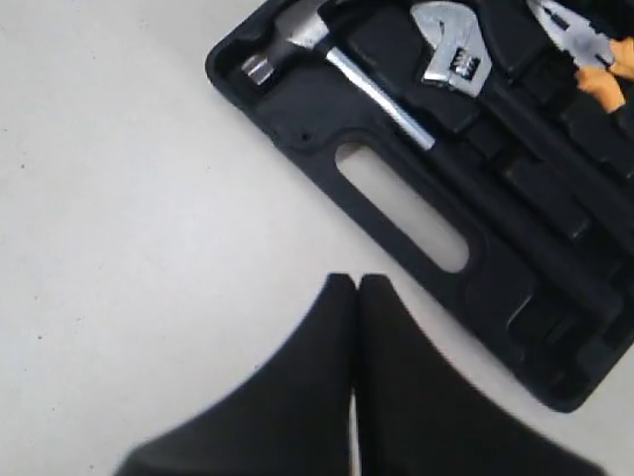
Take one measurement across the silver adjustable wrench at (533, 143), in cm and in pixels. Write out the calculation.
Physical size ≈ 18.6 cm
Edge pixels: (414, 6), (629, 254)
Size in the image = sqrt((629 - 414)^2 + (254 - 6)^2) = 328 px
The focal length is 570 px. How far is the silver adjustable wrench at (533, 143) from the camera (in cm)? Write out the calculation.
Distance from the camera = focal length * physical size / size in the image = 570 * 18.6 / 328 = 32.3 cm
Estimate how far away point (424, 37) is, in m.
0.337
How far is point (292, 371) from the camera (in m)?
0.078
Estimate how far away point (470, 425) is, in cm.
6.5
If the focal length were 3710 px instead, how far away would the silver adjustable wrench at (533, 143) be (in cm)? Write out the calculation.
Distance from the camera = focal length * physical size / size in the image = 3710 * 18.6 / 328 = 210.4 cm
